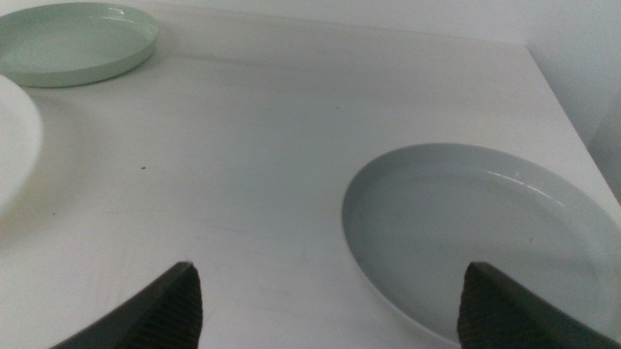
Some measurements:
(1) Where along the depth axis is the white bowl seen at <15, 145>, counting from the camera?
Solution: about 35 centimetres
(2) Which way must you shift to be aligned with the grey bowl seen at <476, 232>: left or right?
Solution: right
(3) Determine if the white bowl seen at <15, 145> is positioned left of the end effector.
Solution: yep
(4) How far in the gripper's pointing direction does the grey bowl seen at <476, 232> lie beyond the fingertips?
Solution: about 17 centimetres
